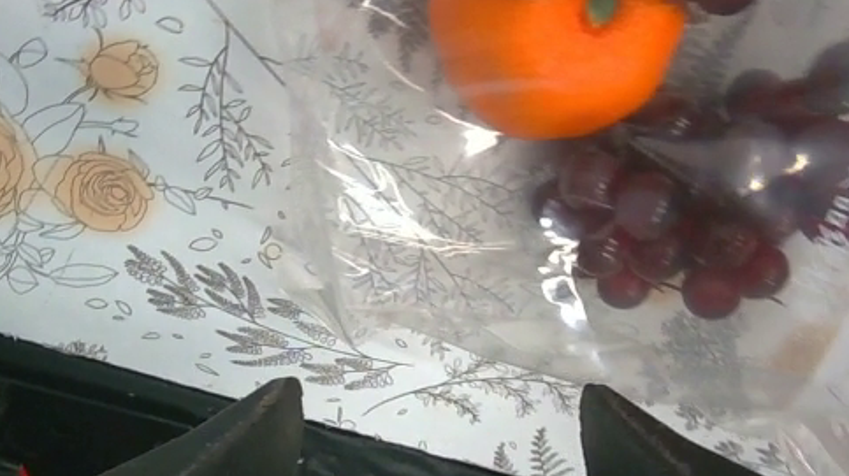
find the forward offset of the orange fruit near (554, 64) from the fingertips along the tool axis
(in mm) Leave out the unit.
90
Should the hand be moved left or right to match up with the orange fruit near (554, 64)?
right
